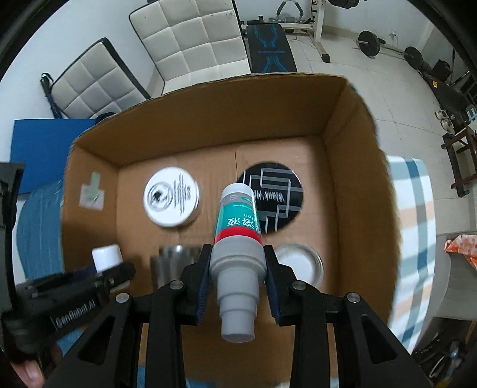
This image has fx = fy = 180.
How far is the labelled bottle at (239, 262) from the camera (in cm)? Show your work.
Physical size ≈ 3.0 cm
Edge pixels: (209, 267), (264, 258)
Apparent size = √((264 − 209)² + (267 − 258)²) = 56 px
Distance from the camera = focal length × physical size / apparent size = 180 × 3.0 / 56 = 9.6 cm
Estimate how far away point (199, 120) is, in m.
0.176
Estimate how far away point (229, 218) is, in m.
0.123
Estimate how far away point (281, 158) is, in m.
0.214
